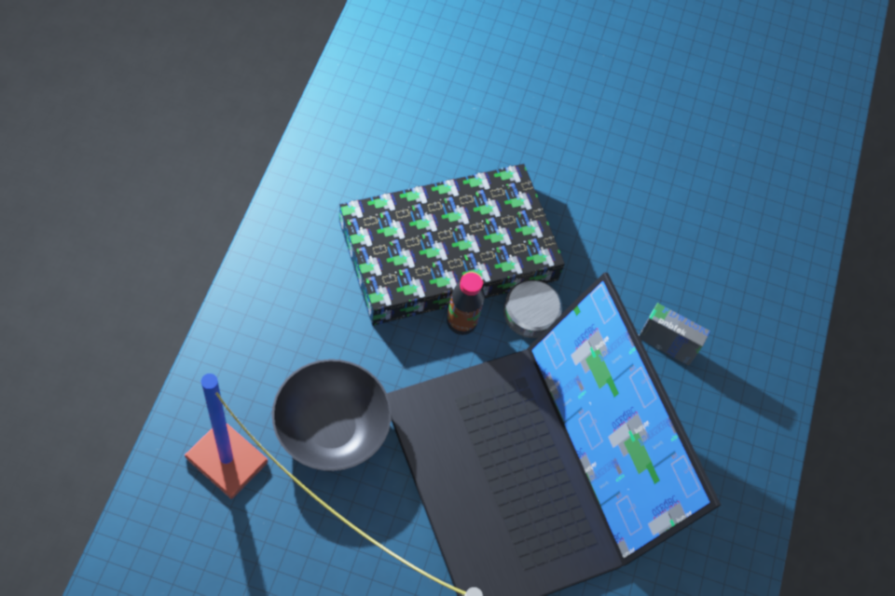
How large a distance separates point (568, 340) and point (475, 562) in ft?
1.105

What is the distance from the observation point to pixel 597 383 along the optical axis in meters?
1.610

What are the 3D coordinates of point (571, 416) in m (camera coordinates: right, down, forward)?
(0.178, 0.170, 1.661)

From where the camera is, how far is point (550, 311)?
174.0cm

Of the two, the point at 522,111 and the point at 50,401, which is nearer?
the point at 522,111

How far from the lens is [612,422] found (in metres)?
1.592

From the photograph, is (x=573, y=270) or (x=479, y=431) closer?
(x=479, y=431)

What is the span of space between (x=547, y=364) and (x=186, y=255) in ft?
4.064

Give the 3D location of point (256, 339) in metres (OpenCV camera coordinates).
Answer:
(-0.281, 0.061, 1.711)

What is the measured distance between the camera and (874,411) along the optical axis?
8.723ft

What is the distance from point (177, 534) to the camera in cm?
157.2

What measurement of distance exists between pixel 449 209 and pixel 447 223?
2.5 cm

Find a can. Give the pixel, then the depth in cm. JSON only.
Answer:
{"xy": [531, 307], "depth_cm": 173.9}

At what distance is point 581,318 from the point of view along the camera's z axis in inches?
64.01

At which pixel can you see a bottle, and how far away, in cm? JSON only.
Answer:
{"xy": [465, 304], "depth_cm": 166.3}

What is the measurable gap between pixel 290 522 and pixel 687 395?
2.014 ft

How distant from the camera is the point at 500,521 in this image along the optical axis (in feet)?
5.283

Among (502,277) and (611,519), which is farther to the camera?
(502,277)

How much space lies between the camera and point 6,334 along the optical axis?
253.8 cm
